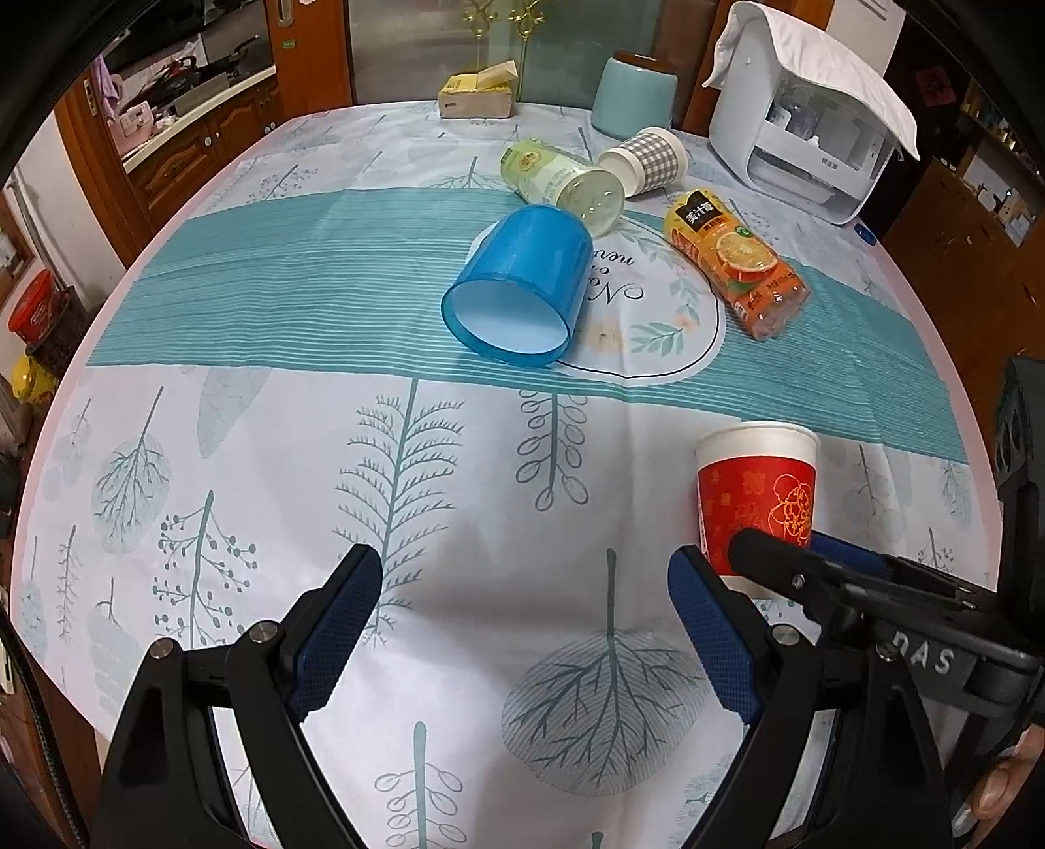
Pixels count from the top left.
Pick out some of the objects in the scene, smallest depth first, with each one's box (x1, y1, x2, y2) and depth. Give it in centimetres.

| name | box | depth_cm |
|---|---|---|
| blue plastic cup | [442, 205, 593, 366] | 19.2 |
| orange juice bottle | [664, 189, 810, 340] | 22.8 |
| green labeled plastic bottle | [500, 139, 624, 237] | 26.1 |
| checkered paper cup | [597, 127, 688, 197] | 30.2 |

